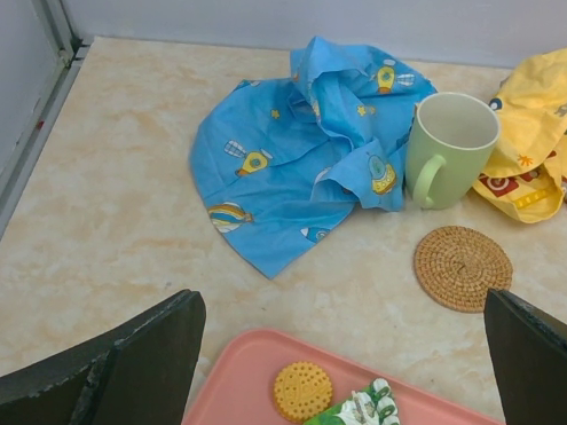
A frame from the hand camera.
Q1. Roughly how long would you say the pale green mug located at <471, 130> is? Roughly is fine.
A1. close to 5 inches

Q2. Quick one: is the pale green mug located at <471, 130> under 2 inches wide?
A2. nope

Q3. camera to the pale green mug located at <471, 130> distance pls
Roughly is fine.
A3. Estimated at 20 inches.

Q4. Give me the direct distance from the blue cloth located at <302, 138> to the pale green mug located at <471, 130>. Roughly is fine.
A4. It comes to 7 inches.

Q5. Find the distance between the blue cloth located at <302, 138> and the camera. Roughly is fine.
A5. Depth: 22 inches.

